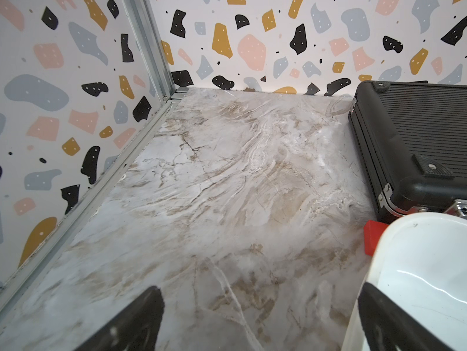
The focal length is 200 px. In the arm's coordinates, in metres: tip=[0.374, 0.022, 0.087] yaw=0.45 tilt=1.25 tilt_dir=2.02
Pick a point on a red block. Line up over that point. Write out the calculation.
Red block: at (373, 228)
Where the gripper would land: (259, 327)
Error right in the image ≈ 0.108 m
Error up in the image ≈ 0.069 m
Image right, in the arm's axes = (cos(yaw), sin(yaw)) = (cos(0.45), sin(0.45)) = (0.900, 0.435)
Image up, in the arm's axes = (-sin(yaw), cos(yaw)) = (-0.435, 0.900)
Move = error right * image right + error up * image up = 0.108 * (0.900, 0.435) + 0.069 * (-0.435, 0.900) = (0.067, 0.109) m
New position = tip + move = (0.374, 0.022) + (0.067, 0.109) = (0.441, 0.131) m
Length of the move = sqrt(0.067^2 + 0.109^2) = 0.128 m
Already lined up (within 0.02 m)? 0.128 >= 0.02, so no
